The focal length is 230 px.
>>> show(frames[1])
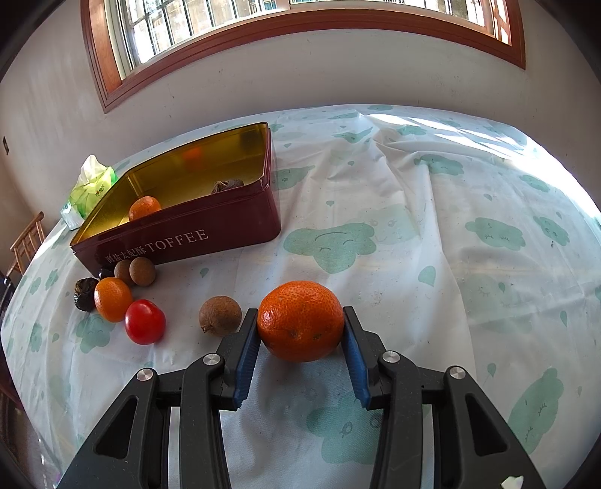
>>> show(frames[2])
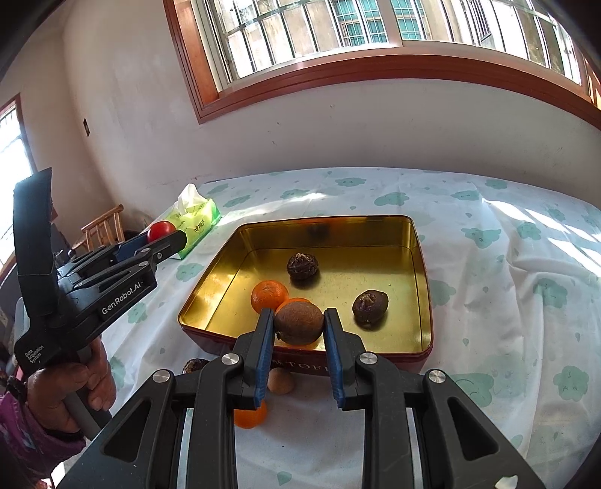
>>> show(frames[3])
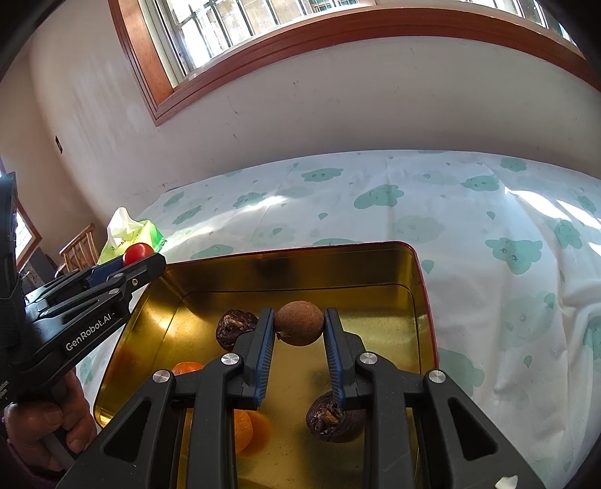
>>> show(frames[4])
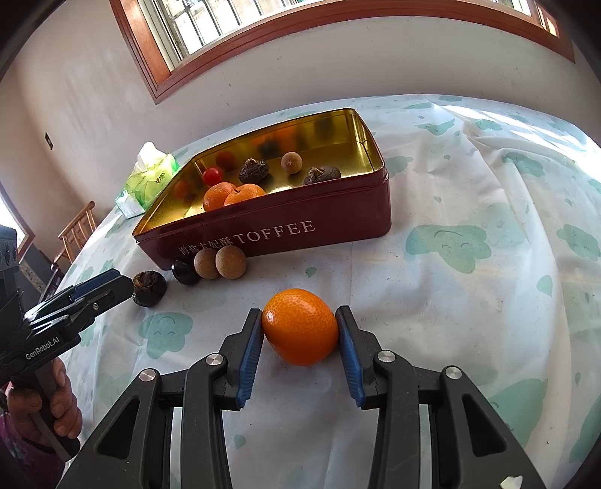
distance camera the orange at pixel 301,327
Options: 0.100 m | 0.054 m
0.100 m
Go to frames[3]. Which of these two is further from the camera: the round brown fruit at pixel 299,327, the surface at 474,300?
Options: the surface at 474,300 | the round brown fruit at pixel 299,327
the surface at 474,300
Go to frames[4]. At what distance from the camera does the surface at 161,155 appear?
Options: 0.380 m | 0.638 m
0.380 m
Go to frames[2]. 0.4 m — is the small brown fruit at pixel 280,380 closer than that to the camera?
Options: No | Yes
Yes
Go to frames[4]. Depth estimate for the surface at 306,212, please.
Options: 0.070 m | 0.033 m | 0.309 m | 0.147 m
0.147 m
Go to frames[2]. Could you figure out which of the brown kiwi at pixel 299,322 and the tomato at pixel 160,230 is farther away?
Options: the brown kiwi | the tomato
the tomato
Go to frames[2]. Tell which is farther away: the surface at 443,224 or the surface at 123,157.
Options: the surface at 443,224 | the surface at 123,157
the surface at 123,157
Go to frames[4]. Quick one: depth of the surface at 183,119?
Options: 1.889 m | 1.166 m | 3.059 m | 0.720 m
0.720 m
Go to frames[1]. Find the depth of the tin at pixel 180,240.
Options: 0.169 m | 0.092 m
0.169 m
